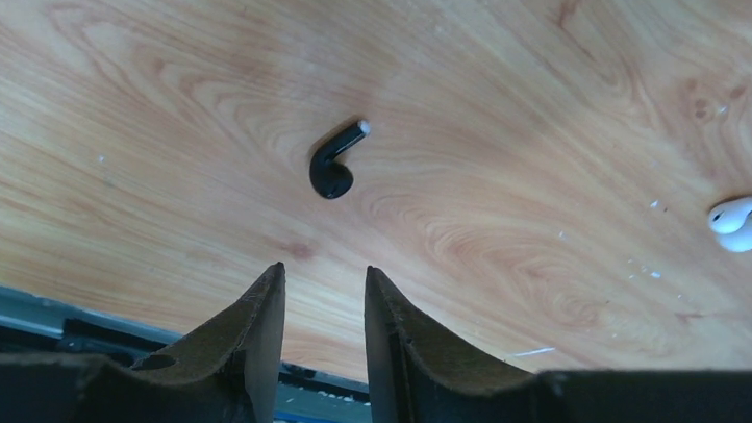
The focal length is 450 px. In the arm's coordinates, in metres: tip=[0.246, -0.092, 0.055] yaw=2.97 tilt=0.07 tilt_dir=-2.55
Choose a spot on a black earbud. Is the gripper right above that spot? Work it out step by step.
Black earbud: pixel (330, 173)
Going straight down, the gripper lands at: (319, 190)
Offset right in the image ≈ 0.005 m
Offset up in the image ≈ 0.009 m
Image right, in the arm's axes = (cos(yaw), sin(yaw)) = (cos(2.97), sin(2.97)) = (-0.985, 0.171)
Image up, in the arm's axes = (-sin(yaw), cos(yaw)) = (-0.171, -0.985)
Move = offset right × image right + offset up × image up = 0.005 × (-0.985, 0.171) + 0.009 × (-0.171, -0.985) = (-0.006, -0.008) m
New position = tip + move = (0.246, -0.092) + (-0.006, -0.008) = (0.240, -0.100) m
Length of the move = √((-0.006)² + (-0.008)²) = 0.010 m
Lined up (within 0.02 m)? 0.010 < 0.02, so yes
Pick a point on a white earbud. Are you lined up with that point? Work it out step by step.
White earbud: pixel (734, 217)
Going straight down, the gripper lands at: (319, 190)
Offset right in the image ≈ 0.184 m
Offset up in the image ≈ -0.018 m
Image right, in the arm's axes = (cos(yaw), sin(yaw)) = (cos(2.97), sin(2.97)) = (-0.985, 0.171)
Image up, in the arm's axes = (-sin(yaw), cos(yaw)) = (-0.171, -0.985)
Move = offset right × image right + offset up × image up = 0.184 × (-0.985, 0.171) + (-0.018) × (-0.171, -0.985) = (-0.178, 0.049) m
New position = tip + move = (0.246, -0.092) + (-0.178, 0.049) = (0.068, -0.043) m
Length of the move = √((-0.178)² + 0.049²) = 0.185 m
Lined up (within 0.02 m)? 0.185 ≥ 0.02, so no
